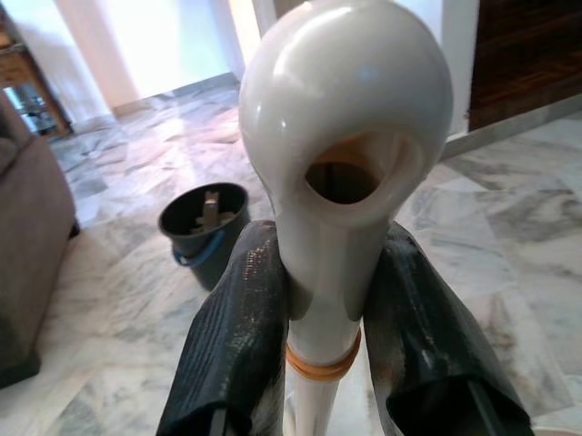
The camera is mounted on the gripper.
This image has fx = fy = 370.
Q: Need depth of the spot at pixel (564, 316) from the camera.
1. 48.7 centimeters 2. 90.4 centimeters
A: 2
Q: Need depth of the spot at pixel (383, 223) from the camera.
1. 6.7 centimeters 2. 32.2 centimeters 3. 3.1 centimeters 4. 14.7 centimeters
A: 1
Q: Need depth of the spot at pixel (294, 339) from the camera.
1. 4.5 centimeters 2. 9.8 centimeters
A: 2
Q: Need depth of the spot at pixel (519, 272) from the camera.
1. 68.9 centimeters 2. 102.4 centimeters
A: 2
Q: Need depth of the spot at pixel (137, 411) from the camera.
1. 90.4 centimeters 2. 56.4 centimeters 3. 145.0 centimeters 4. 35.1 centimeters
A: 1
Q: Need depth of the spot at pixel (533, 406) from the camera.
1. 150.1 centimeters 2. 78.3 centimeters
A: 2
